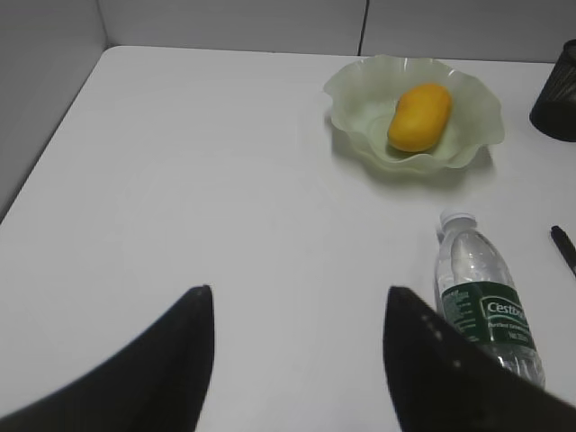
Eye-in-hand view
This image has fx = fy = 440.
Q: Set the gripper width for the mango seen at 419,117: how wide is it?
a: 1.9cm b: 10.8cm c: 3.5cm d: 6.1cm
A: d
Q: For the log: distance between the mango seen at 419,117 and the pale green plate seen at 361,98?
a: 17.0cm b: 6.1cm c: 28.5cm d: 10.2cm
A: d
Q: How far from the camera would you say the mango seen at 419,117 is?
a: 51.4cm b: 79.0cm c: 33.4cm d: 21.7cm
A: a
